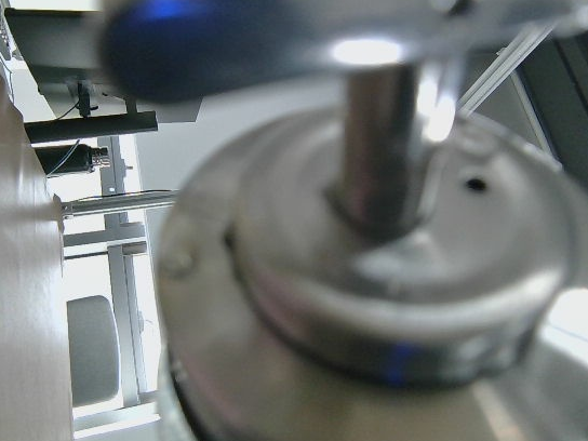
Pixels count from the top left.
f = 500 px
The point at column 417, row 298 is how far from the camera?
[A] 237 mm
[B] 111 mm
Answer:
B
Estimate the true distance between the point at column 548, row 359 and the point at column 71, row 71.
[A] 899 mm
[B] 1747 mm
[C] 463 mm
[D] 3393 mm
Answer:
A
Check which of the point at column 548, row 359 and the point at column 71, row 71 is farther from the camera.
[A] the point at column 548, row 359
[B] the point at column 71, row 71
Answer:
B
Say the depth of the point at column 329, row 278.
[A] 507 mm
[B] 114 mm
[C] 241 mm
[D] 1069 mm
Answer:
B
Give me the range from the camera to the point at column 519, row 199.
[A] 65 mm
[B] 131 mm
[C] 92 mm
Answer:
B
